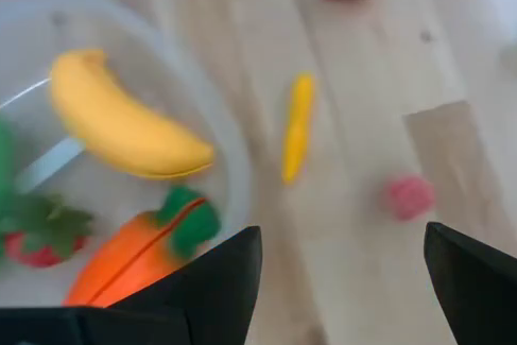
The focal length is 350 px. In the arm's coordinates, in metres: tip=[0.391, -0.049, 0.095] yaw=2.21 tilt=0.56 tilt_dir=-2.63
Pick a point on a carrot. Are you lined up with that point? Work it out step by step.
Carrot: at (142, 257)
Going straight down, the gripper lands at: (313, 246)
Error right in the picture ≈ -0.083 m
Error up in the picture ≈ -0.006 m
Picture right, in the arm's axes = (cos(yaw), sin(yaw)) = (cos(2.21), sin(2.21)) = (-0.597, 0.803)
Picture up, in the arm's axes = (-sin(yaw), cos(yaw)) = (-0.803, -0.597)
Move = error right × picture right + error up × picture up = -0.083 × (-0.597, 0.803) + (-0.006) × (-0.803, -0.597) = (0.054, -0.063) m
Goal = tip + move = (0.391, -0.049) + (0.054, -0.063) = (0.445, -0.112) m
Distance to move = √(0.054² + (-0.063)²) = 0.083 m
Lined up (within 0.02 m)? 0.083 ≥ 0.02, so no
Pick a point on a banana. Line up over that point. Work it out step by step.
Banana: at (124, 119)
Going straight down, the gripper lands at: (313, 246)
Error right in the picture ≈ -0.098 m
Error up in the picture ≈ 0.061 m
Picture right, in the arm's axes = (cos(yaw), sin(yaw)) = (cos(2.21), sin(2.21)) = (-0.597, 0.803)
Picture up, in the arm's axes = (-sin(yaw), cos(yaw)) = (-0.803, -0.597)
Move = error right × picture right + error up × picture up = -0.098 × (-0.597, 0.803) + 0.061 × (-0.803, -0.597) = (0.010, -0.115) m
Goal = tip + move = (0.391, -0.049) + (0.010, -0.115) = (0.401, -0.164) m
Distance to move = √(0.010² + (-0.115)²) = 0.115 m
Lined up before the move (within 0.02 m)? 0.115 ≥ 0.02, so no
